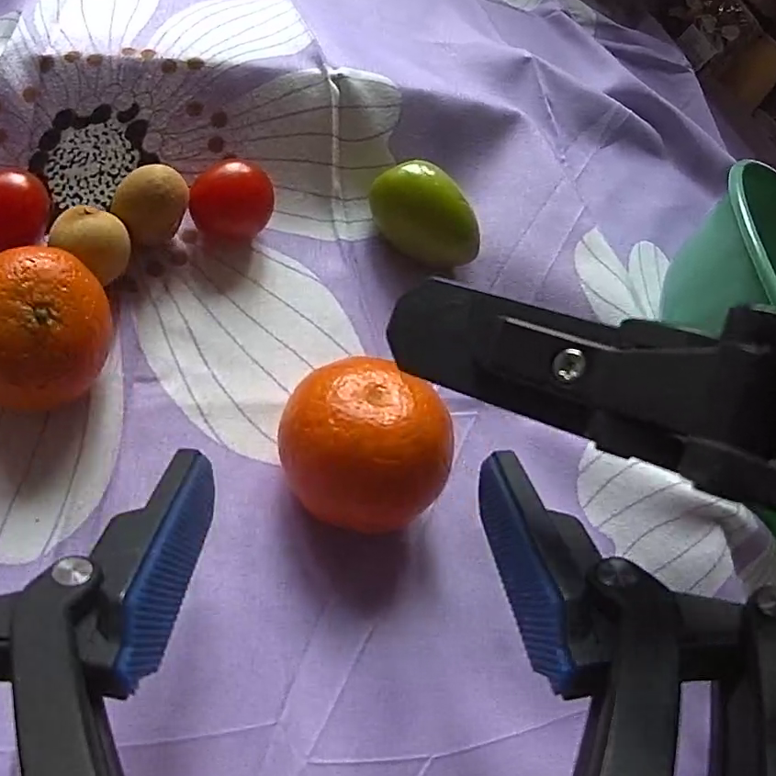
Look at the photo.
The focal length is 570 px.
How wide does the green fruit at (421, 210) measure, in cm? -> 3.1
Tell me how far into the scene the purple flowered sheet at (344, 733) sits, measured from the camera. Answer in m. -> 0.110
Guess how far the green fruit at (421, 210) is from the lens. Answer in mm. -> 193
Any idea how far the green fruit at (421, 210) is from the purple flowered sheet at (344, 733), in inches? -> 6.4
